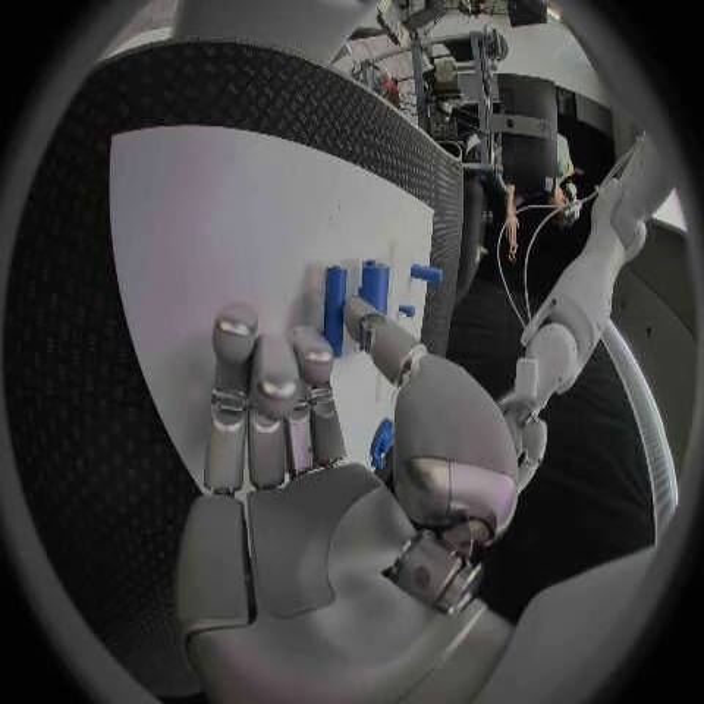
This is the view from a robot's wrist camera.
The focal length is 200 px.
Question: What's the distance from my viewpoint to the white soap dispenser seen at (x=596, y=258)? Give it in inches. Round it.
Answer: This photo doesn't show any white soap dispenser.

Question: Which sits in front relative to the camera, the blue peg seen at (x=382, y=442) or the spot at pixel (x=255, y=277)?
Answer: The spot at pixel (x=255, y=277), I think.

